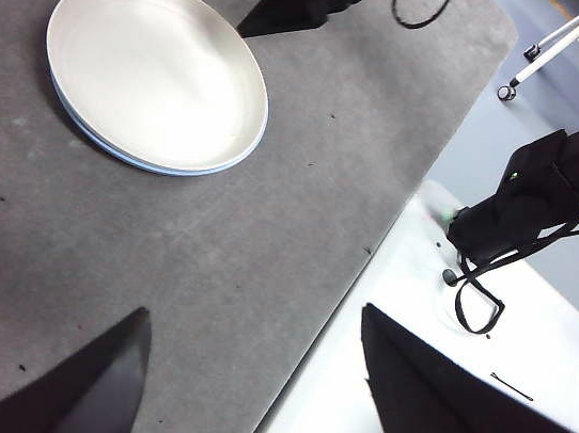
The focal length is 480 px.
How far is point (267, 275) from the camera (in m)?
0.43
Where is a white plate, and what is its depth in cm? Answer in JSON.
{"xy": [159, 68], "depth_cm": 46.6}
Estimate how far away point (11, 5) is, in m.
0.43
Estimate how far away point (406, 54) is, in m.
0.67
